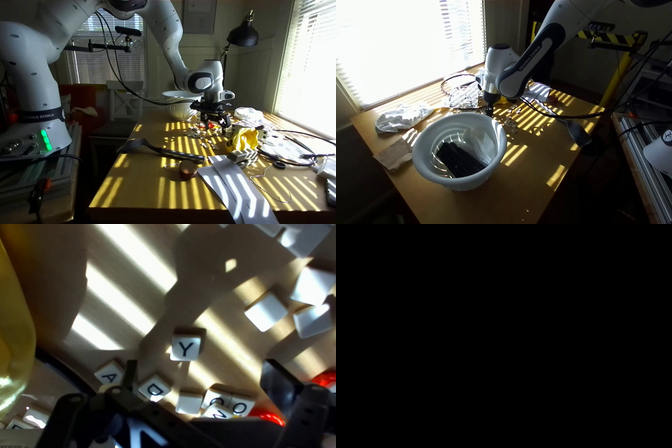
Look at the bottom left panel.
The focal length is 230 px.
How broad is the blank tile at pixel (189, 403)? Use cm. Probably around 1.8cm.
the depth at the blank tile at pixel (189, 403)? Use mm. It's roughly 178mm from the lens.
